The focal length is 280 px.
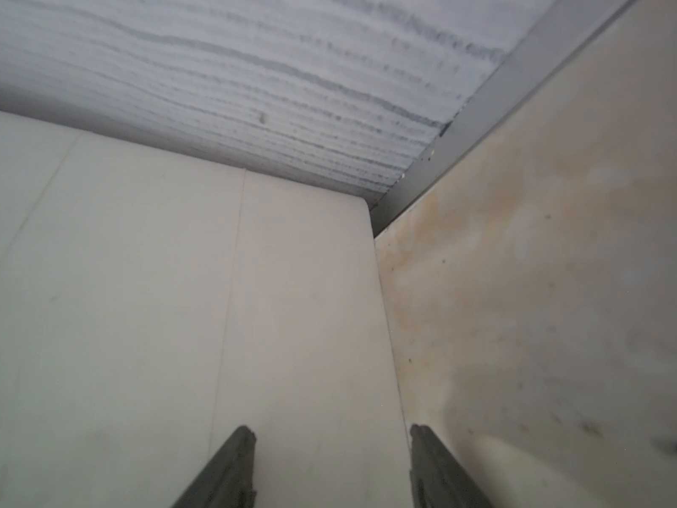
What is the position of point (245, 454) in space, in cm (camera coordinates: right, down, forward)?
(-2.7, 5.5, 8.1)

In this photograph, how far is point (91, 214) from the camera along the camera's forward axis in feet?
0.378

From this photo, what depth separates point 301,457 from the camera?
3.95 inches

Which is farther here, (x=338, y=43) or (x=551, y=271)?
(x=338, y=43)

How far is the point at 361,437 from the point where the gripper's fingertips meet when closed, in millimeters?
26

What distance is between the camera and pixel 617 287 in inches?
2.45

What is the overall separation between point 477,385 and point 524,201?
0.055m

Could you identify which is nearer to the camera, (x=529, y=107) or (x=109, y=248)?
(x=529, y=107)

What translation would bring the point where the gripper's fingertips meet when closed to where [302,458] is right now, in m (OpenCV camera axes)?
(-0.012, 0.015, 0.007)

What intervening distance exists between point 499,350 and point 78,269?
0.148 m

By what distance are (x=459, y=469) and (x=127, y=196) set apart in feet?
0.505

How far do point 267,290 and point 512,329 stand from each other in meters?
0.093

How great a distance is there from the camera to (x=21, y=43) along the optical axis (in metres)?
0.128

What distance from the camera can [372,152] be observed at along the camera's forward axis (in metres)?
0.147

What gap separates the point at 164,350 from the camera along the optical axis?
3.96 inches

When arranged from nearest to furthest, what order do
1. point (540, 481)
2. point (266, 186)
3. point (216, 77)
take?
point (540, 481) → point (216, 77) → point (266, 186)

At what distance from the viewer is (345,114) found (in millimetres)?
131

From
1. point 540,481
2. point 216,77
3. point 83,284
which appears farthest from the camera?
point 216,77

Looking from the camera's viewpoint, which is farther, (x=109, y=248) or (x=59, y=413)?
(x=109, y=248)

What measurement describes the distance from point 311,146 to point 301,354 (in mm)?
97

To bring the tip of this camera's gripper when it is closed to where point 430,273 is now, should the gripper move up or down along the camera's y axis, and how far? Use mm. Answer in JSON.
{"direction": "up", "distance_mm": 46}

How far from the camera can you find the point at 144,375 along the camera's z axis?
0.095 metres

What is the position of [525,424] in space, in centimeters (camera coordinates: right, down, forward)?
(5.0, 4.2, 7.5)

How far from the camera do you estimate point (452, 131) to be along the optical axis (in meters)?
0.124

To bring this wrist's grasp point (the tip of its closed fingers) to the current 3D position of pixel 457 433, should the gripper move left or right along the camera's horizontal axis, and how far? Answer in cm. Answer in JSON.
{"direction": "right", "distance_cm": 4.1}

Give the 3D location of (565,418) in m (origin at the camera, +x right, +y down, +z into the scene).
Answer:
(0.053, 0.036, 0.066)
